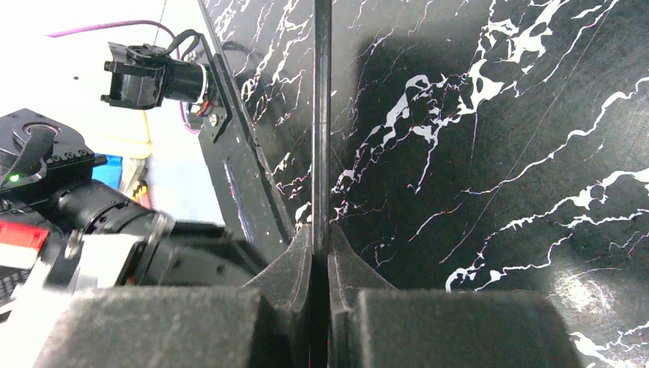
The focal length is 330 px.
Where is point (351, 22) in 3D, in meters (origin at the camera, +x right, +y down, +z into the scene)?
(0.025, -0.153, 0.308)

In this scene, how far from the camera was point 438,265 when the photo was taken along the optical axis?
0.25 metres

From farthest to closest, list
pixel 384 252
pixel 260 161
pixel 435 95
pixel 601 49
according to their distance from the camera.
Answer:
pixel 260 161 → pixel 384 252 → pixel 435 95 → pixel 601 49

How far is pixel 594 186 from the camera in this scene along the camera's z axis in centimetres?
17.7

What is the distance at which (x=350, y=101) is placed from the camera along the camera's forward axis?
311mm

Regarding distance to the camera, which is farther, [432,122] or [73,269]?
[432,122]

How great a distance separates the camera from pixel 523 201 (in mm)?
203

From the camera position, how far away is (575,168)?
18.4 cm

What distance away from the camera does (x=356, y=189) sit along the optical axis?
30.7cm

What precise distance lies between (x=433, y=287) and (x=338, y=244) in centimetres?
16.6

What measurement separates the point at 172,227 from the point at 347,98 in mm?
191

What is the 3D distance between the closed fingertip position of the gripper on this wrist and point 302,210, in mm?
218

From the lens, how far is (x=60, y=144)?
10.03 inches

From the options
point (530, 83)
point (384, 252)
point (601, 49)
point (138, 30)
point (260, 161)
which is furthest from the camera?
point (138, 30)

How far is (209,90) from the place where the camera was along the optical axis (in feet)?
1.72

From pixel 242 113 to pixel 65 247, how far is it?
1.143ft

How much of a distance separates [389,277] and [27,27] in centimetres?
83.6

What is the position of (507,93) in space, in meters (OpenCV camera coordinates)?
(0.116, -0.060, 0.209)

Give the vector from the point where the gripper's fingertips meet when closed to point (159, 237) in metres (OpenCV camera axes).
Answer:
(-0.093, 0.013, 0.051)

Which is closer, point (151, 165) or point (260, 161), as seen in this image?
point (260, 161)

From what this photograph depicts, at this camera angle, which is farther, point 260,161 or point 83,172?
point 260,161

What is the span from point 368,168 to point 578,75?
0.522 feet

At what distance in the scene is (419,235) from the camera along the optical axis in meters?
0.26

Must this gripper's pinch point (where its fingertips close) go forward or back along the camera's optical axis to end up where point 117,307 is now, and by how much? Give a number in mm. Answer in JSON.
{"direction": "back", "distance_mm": 116}

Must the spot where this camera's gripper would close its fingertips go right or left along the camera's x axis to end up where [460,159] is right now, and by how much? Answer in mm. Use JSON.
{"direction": "right", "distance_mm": 103}

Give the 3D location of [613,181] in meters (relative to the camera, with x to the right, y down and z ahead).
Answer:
(0.151, -0.003, 0.172)

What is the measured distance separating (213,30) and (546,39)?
0.49 meters
